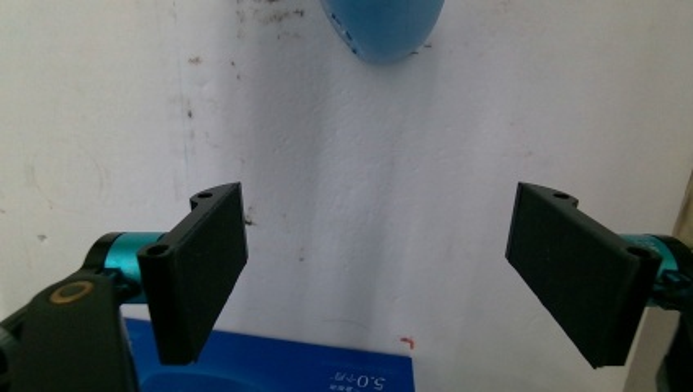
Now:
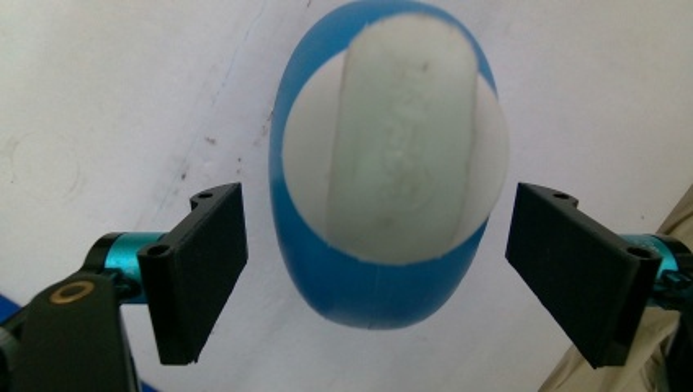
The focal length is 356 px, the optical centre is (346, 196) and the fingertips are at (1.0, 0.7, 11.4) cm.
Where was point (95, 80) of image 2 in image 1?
[58, 64]
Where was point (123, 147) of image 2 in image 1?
[120, 118]
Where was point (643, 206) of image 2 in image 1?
out of view
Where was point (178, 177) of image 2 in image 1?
[186, 117]
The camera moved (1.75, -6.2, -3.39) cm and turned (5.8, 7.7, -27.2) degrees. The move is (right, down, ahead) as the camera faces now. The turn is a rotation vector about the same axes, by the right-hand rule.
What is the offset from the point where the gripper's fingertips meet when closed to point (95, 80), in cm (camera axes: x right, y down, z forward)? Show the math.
Same point in image 1: (58, 64)
Lens distortion: small
Corrected for the turn = (58, 64) rotated by (-5.8, -7.7, 27.2) degrees = (84, -43)
Shift in y = -43 - 80 = -123 px
Pixels from centre = -43 - 196 = -239 px
Depth = (focal length * move down - pixels from centre * move ahead) / shift = (356 * (-6.2) - (-239) * (-3.39)) / (-123) = (-2207.2 - 810.21) / (-123) = -3017.41 / (-123) = 24.5 cm
Right of the camera ~ -17.5 cm
Down from the camera ~ -8.1 cm
Offset = (right, down, depth) - fingertips = (-17.5, -8.1, 24.5) - (1.0, 0.7, 11.4) = (-18.5, -8.8, 13.1) cm
Between the fingers? no
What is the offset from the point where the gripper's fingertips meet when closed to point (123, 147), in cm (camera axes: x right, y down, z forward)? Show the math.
Same point in image 1: (120, 118)
Lens distortion: small
Corrected for the turn = (120, 118) rotated by (-5.8, -7.7, 27.2) degrees = (116, 38)
Shift in y = 38 - 147 = -109 px
Pixels from centre = 38 - 196 = -158 px
Depth = (focal length * move down - pixels from centre * move ahead) / shift = (356 * (-6.2) - (-158) * (-3.39)) / (-109) = (-2207.2 - 535.62) / (-109) = -2742.82 / (-109) = 25.2 cm
Right of the camera ~ -16.0 cm
Down from the camera ~ -3.5 cm
Offset = (right, down, depth) - fingertips = (-16.0, -3.5, 25.2) - (1.0, 0.7, 11.4) = (-17.0, -4.2, 13.8) cm
Between the fingers? no
